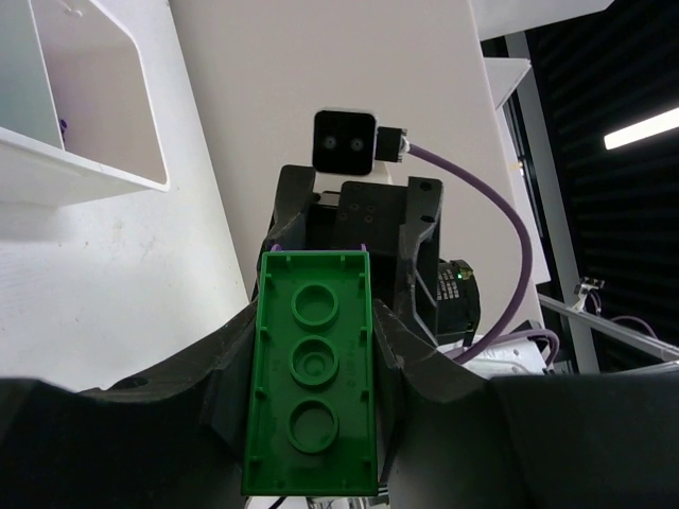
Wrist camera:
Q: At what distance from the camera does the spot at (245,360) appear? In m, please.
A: Close to 0.100 metres.
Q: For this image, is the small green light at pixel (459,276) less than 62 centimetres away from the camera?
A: Yes.
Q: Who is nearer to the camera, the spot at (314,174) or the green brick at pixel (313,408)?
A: Should be the green brick at pixel (313,408).
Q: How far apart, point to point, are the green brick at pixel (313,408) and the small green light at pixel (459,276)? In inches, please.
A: Roughly 8.5 inches in a straight line.
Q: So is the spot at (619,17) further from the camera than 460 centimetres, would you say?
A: No.
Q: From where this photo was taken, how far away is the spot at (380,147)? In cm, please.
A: Depth: 27.6 centimetres.
